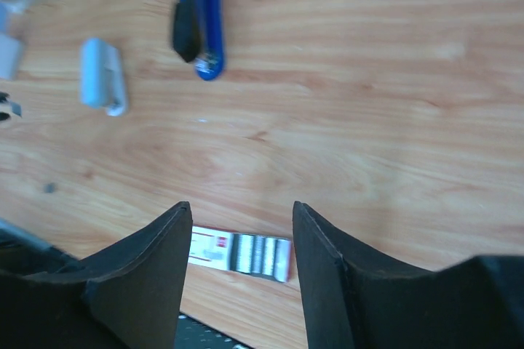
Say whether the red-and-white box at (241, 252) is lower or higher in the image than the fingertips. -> The red-and-white box at (241, 252) is lower in the image.
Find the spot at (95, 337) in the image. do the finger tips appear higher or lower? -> The finger tips are higher in the image.
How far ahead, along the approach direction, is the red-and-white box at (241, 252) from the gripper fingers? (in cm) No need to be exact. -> Depth-wise, along the approach, the red-and-white box at (241, 252) lies in front of the fingers by 5 cm.
